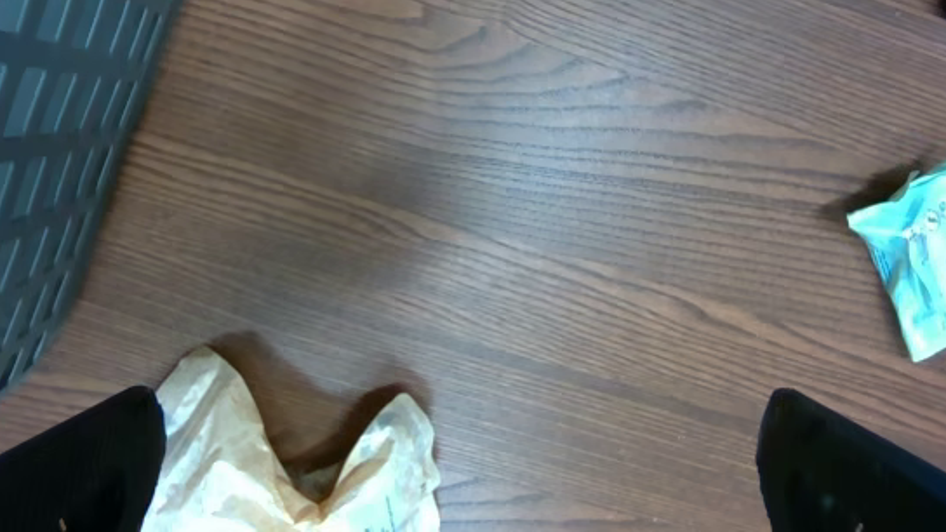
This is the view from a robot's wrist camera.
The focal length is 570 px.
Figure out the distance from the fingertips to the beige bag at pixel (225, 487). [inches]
10.8 inches.
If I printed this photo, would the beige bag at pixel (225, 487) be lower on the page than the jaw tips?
Yes.
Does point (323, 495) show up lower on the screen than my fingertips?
Yes.
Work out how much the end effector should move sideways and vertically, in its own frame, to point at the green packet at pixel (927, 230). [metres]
The gripper should go 0.293 metres right and 0.085 metres down.
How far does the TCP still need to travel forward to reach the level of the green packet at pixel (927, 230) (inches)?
About 9.4 inches, forward only.
